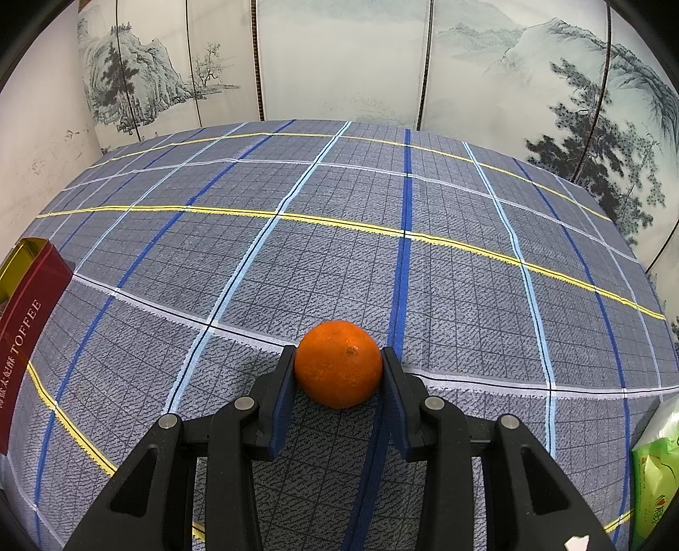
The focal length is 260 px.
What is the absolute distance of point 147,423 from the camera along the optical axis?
97 mm

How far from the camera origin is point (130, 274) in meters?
0.163

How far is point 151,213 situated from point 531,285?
0.364 m

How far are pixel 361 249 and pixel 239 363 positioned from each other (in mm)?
110

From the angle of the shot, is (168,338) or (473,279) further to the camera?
(473,279)

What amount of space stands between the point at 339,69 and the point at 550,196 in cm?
63.0

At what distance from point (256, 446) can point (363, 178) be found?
249 mm

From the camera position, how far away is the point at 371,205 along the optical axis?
215 millimetres

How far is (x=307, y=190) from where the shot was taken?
23.1 centimetres

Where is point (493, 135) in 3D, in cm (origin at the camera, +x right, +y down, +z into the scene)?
(43.1, -42.0, 53.3)

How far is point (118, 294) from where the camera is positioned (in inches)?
5.93

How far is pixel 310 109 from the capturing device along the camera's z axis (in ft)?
2.161

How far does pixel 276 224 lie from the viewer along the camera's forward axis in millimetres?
198

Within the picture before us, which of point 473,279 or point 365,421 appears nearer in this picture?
point 365,421

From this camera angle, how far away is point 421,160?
0.291 m

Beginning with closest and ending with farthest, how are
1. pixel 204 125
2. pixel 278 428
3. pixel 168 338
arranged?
pixel 278 428
pixel 168 338
pixel 204 125

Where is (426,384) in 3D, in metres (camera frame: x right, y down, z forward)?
(0.045, 0.048, 0.119)
